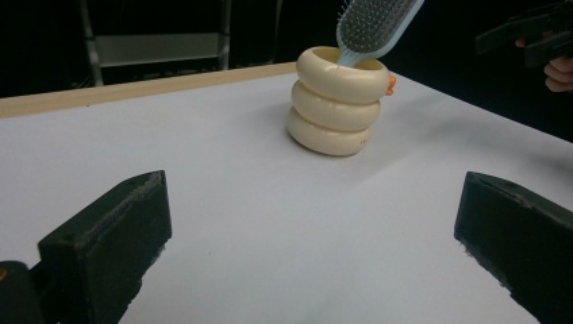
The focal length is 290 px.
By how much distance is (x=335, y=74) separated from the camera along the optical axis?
28.4cm

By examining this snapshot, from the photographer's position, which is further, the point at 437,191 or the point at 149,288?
the point at 437,191

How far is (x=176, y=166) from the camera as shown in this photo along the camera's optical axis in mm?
278

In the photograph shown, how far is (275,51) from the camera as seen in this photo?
2.066m

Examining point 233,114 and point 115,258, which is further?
point 233,114

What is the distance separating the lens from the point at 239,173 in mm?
287

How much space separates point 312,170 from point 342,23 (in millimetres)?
162

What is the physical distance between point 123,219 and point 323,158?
0.917 ft

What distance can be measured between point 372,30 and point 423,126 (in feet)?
0.701

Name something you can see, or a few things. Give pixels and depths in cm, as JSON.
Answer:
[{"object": "bristles", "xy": [368, 22], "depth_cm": 30.6}]

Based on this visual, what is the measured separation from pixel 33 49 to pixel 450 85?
145.1cm

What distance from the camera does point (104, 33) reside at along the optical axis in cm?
142.0

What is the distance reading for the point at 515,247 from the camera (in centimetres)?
6.8

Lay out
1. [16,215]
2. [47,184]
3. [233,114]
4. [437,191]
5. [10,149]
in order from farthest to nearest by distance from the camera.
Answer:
[233,114] > [437,191] > [10,149] > [47,184] > [16,215]

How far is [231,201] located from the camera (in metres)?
0.254

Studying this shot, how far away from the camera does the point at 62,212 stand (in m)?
0.214

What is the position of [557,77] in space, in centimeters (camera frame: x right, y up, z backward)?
(35.1, 11.0, -37.7)

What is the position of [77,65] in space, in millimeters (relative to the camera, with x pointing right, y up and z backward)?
(-983, 456, -1368)
